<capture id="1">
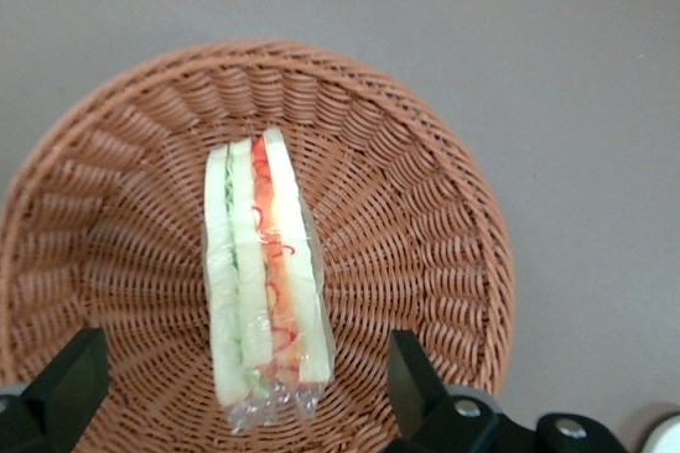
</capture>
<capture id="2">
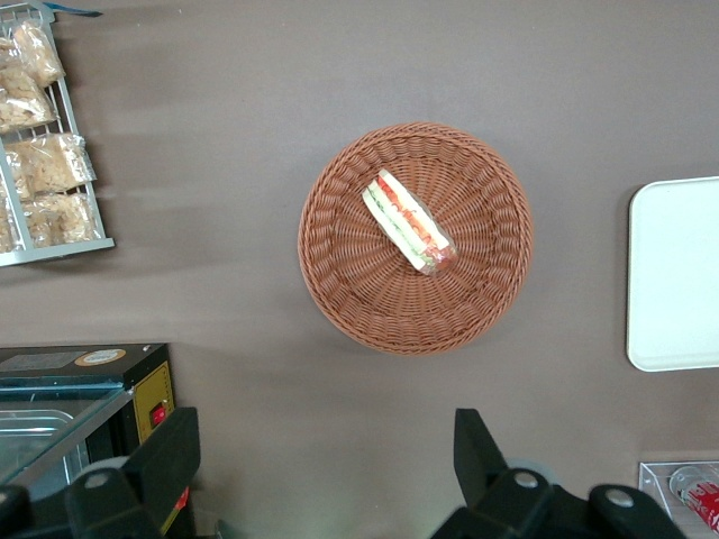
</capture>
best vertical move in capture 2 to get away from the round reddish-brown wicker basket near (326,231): down
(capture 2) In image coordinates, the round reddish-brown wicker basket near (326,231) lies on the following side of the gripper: left.
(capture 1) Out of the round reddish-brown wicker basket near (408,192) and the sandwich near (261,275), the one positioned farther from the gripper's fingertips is the round reddish-brown wicker basket.
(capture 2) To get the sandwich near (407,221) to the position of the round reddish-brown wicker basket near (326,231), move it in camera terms 3.9 inches left, 0.1 inches down and 3.2 inches forward.
